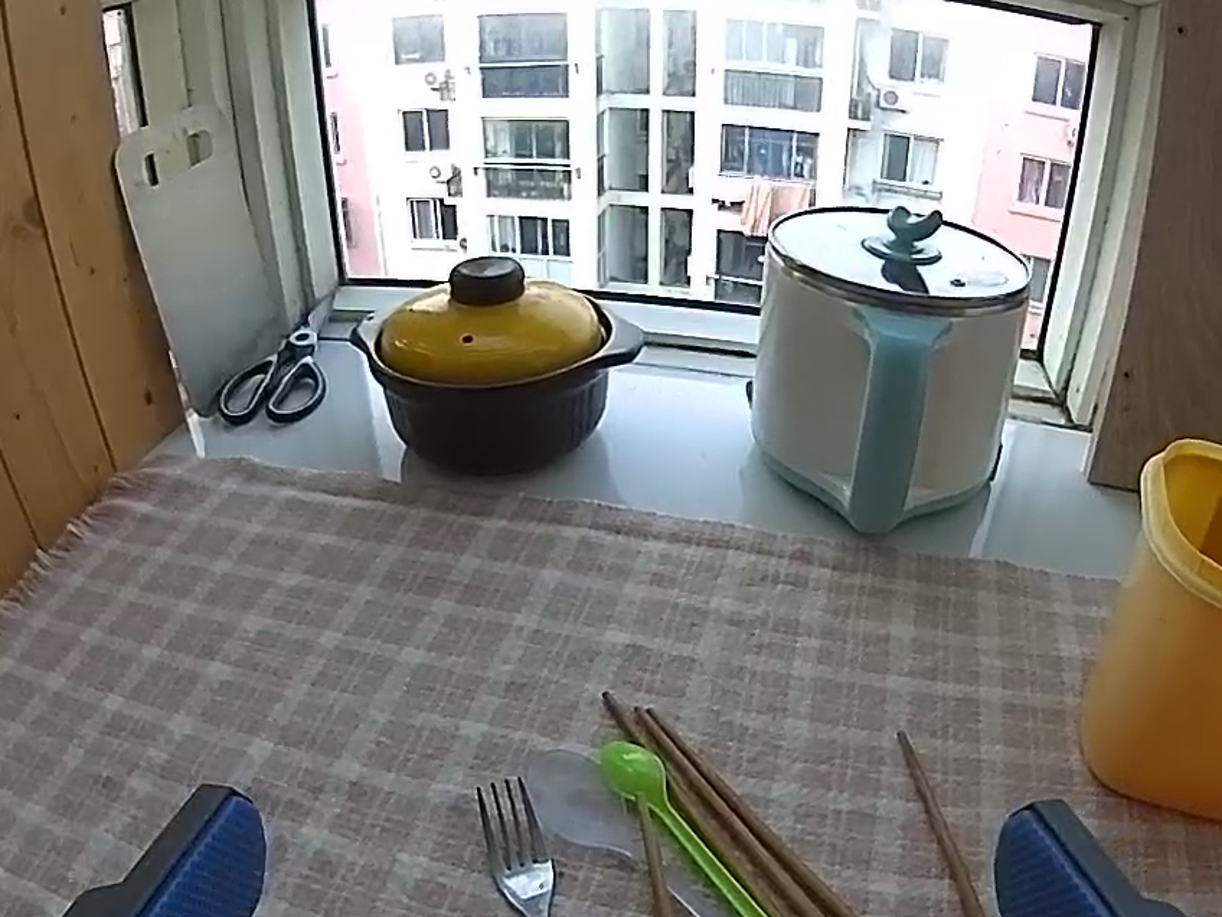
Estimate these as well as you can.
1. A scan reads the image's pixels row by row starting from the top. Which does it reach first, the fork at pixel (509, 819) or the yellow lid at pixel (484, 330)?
the yellow lid
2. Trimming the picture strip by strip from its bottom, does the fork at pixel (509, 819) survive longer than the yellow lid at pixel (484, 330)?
no
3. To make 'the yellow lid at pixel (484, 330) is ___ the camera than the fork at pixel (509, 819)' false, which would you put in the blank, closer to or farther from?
closer to
